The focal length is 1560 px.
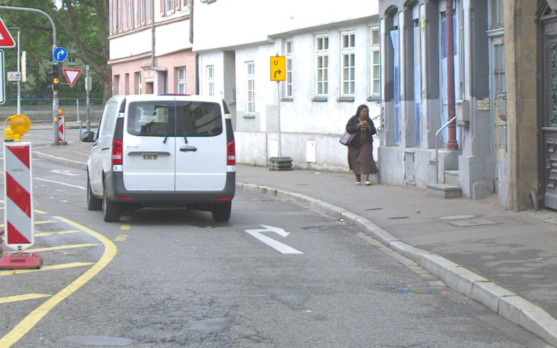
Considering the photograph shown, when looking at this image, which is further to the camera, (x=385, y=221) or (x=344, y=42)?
(x=344, y=42)

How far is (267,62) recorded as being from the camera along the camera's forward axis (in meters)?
44.7

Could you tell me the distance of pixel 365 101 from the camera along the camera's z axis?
36.9 meters

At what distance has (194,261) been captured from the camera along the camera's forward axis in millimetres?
17027

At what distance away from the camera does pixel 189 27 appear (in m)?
52.8

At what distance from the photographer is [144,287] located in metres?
14.3

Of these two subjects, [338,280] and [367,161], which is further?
[367,161]

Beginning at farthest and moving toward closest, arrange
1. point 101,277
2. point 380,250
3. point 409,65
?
point 409,65 → point 380,250 → point 101,277

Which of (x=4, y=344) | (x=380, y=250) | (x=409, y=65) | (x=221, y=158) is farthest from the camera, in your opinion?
(x=409, y=65)

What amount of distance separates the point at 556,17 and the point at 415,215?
3768mm

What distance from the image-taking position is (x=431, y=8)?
28424 mm

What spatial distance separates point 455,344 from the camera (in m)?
11.1

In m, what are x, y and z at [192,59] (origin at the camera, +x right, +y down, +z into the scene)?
(-2.96, -3.89, 53.26)

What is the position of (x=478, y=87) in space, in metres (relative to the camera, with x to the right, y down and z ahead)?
(3.14, -1.35, 24.55)

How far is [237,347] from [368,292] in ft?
13.2

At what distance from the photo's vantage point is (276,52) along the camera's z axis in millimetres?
43650

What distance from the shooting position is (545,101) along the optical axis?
20.8 m

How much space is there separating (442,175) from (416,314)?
46.1 ft

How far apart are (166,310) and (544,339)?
3154 millimetres

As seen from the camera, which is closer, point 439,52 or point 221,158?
point 221,158

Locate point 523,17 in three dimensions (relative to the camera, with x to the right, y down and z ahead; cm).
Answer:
(331, -210, 2112)

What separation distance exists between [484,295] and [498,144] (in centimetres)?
1056

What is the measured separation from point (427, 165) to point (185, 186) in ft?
23.8
